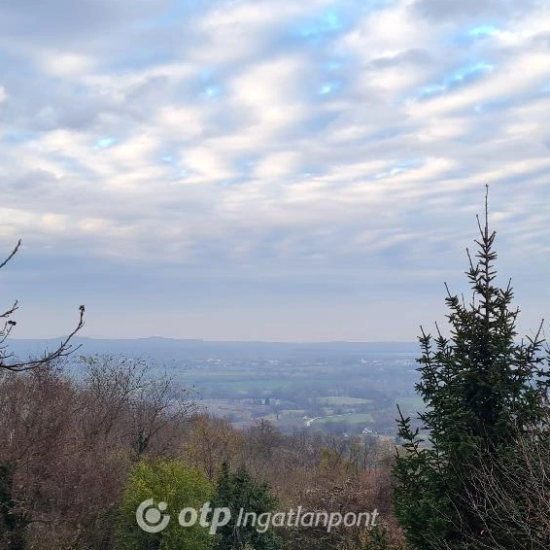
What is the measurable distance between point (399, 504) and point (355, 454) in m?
40.9

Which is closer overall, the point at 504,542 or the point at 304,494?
the point at 504,542

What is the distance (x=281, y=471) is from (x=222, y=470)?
13129mm

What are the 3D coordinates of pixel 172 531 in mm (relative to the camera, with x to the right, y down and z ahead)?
(-3222, 8058, 23593)

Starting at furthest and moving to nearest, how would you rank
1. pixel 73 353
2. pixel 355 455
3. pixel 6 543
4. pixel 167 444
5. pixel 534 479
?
pixel 355 455 > pixel 167 444 > pixel 6 543 > pixel 534 479 > pixel 73 353

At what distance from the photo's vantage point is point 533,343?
23.9ft

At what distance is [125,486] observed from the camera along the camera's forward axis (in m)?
25.6

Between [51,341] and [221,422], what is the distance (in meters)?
49.6

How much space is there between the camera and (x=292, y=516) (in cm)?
3094

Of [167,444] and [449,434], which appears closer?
[449,434]

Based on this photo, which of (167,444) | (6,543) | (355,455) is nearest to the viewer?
(6,543)

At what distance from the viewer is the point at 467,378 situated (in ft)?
23.5

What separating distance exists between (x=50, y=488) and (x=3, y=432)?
2140 mm

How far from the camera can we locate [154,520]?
2349cm

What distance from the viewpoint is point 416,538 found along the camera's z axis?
282 inches

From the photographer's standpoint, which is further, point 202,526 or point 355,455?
point 355,455

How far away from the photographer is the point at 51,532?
21859mm

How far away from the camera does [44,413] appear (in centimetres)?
2339

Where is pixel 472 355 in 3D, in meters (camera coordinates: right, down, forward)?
(1.85, 0.76, 7.25)

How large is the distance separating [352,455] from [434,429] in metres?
39.9

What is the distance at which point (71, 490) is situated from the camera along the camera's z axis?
23.0 meters

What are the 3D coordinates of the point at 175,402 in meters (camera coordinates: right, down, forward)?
(-4.70, 6.06, 36.01)

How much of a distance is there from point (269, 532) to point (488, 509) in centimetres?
2432
